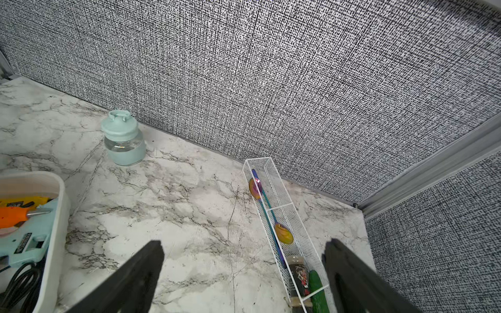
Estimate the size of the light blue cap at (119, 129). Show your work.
Real span ≈ 7.2 cm
Opposite edges: (119, 110), (119, 142)
Apparent span = 142 - 110 = 32 px
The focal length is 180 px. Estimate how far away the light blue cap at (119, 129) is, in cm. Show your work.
Depth = focal length · real span / apparent span = 180 · 7.2 / 32 = 40.5 cm
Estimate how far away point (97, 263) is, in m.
0.31
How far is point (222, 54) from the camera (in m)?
0.40
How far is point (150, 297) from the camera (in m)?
0.09
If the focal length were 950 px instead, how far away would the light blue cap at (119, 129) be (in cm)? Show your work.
Depth = focal length · real span / apparent span = 950 · 7.2 / 32 = 213.8 cm
